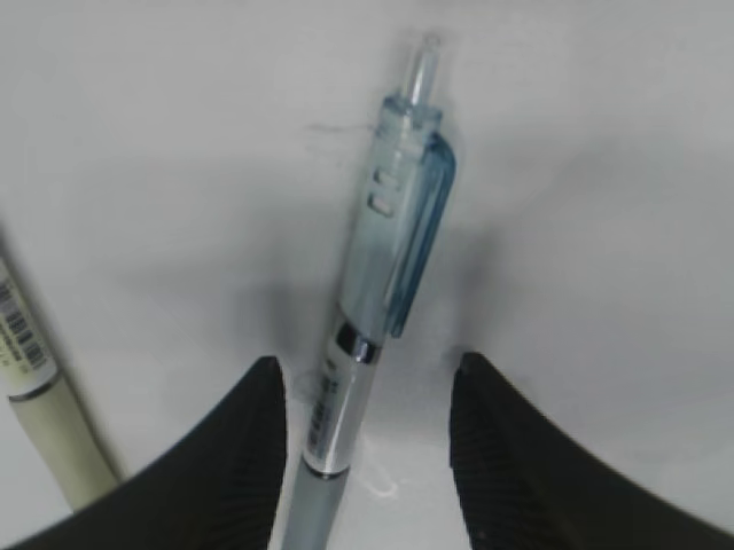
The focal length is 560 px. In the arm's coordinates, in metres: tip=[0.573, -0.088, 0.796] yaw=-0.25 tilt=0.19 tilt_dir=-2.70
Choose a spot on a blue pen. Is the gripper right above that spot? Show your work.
Blue pen: at (379, 276)
Where the gripper would land: (364, 371)
Offset right in the picture ≈ 0.003 m
Offset up in the picture ≈ 0.025 m
Picture right, in the arm's axes = (cos(yaw), sin(yaw)) = (cos(-0.25), sin(-0.25)) = (0.969, -0.247)
Picture up, in the arm's axes = (-sin(yaw), cos(yaw)) = (0.247, 0.969)
Move = offset right × picture right + offset up × picture up = 0.003 × (0.969, -0.247) + 0.025 × (0.247, 0.969) = (0.009, 0.023) m
Goal = tip + move = (0.573, -0.088) + (0.009, 0.023) = (0.582, -0.065) m
Distance to move = √(0.009² + 0.023²) = 0.025 m
Lined up (within 0.02 m)? 0.025 ≥ 0.02, so no
